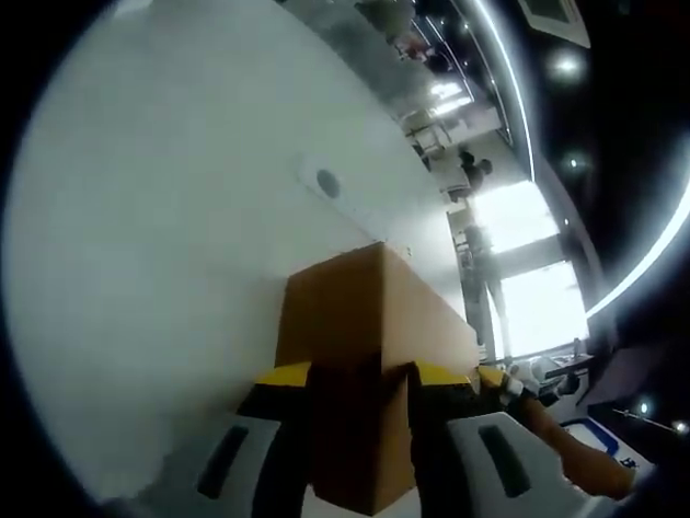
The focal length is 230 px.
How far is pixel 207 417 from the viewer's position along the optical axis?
4.07 inches

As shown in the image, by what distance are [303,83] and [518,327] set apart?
4.48 m

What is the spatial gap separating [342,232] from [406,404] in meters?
0.21

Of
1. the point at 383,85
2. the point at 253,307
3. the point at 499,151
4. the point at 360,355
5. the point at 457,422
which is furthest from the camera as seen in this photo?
the point at 499,151

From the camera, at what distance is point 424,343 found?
0.467ft

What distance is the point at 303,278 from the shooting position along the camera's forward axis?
16.3 centimetres

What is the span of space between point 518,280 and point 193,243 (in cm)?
474.5

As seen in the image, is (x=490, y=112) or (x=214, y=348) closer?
(x=214, y=348)

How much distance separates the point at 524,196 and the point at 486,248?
61.84 inches

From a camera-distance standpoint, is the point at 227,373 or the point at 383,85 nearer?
the point at 227,373

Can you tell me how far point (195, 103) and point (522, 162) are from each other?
19.701 feet

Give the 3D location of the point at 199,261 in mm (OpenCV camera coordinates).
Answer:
(-102, 1, 140)

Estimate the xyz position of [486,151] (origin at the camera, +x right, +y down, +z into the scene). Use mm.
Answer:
(3315, -2583, 4309)

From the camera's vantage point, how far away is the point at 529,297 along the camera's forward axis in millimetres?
3209

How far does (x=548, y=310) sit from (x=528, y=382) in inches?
167.11

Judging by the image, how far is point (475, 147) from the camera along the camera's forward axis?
443.6cm

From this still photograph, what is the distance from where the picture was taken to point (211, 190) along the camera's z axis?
0.16m

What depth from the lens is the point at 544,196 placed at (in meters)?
3.47

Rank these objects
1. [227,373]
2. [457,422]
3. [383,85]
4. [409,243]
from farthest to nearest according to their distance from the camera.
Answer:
1. [383,85]
2. [409,243]
3. [227,373]
4. [457,422]

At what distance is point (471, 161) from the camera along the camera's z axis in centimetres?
265.5

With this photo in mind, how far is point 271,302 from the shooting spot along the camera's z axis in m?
0.18

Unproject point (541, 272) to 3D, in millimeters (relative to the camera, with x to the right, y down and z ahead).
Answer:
(3705, 227, 3210)
